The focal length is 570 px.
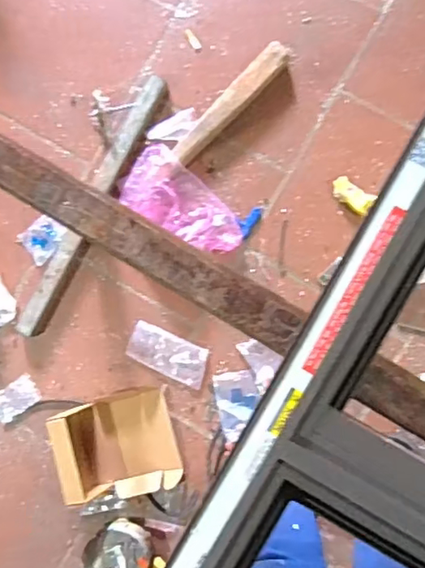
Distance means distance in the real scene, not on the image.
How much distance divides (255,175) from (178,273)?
0.87m

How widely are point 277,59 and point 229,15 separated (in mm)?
160

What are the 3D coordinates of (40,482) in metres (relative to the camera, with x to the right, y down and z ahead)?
(-0.389, 0.448, 1.262)

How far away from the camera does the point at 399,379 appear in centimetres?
42.5

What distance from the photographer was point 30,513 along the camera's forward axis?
4.168ft

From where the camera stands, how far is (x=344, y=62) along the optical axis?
4.146ft

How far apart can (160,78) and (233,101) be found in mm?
182

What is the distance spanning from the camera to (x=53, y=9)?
1.35 meters

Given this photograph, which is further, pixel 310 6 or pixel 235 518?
pixel 310 6

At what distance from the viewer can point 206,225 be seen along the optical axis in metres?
1.24

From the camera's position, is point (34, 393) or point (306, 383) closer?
point (306, 383)

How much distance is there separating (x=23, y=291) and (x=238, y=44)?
74.4 centimetres

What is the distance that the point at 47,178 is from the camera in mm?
449

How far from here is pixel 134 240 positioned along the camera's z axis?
1.449 ft

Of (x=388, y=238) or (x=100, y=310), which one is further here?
(x=100, y=310)

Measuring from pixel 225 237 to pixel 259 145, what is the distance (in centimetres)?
22.3

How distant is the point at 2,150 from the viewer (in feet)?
1.48

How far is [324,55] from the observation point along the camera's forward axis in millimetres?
1275

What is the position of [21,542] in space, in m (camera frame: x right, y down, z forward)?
(-0.435, 0.588, 1.268)

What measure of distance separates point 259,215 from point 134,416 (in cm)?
52.7

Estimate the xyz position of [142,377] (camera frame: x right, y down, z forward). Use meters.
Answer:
(-0.159, 0.212, 1.273)
